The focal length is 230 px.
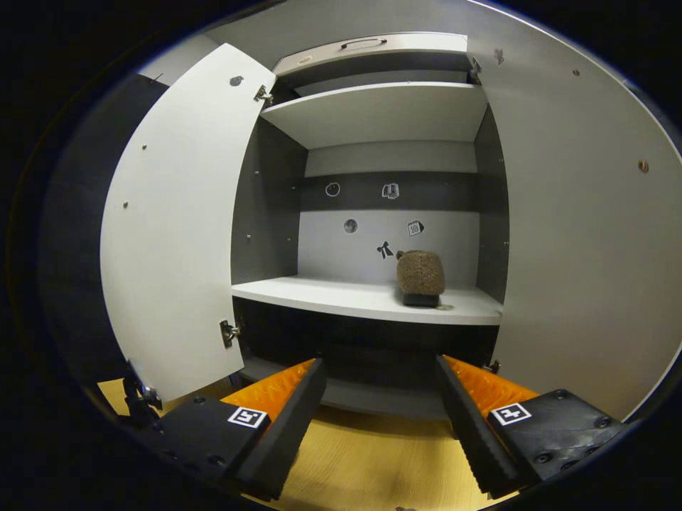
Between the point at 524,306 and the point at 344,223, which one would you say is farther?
the point at 344,223

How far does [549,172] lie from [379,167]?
1.621ft

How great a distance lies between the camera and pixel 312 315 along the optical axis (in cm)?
65.1

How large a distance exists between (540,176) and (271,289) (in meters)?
0.45

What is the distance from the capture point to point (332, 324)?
62.7 centimetres

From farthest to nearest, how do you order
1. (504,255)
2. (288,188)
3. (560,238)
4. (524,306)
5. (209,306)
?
(288,188) → (209,306) → (504,255) → (524,306) → (560,238)

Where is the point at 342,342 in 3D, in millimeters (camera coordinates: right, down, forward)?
(-2, 269, 582)

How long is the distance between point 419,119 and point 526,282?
0.48 metres

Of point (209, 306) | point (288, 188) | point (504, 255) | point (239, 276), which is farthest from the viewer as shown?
point (288, 188)

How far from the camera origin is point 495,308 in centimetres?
26.9

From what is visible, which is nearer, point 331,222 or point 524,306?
point 524,306

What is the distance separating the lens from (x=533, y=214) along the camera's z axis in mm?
160

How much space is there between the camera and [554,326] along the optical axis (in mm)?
111

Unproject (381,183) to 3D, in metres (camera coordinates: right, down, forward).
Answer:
(0.103, -0.218, 0.569)

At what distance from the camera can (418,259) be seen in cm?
29.8

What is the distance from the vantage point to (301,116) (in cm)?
45.1

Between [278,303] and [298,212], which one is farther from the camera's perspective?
[298,212]

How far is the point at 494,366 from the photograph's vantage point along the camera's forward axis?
8.26 inches

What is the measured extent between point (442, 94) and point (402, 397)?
66.5 centimetres

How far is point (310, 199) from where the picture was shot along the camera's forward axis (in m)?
0.65

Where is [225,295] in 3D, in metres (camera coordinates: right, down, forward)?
(-0.227, 0.084, 0.394)

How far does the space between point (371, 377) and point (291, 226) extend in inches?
18.75

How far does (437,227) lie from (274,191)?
1.381 feet
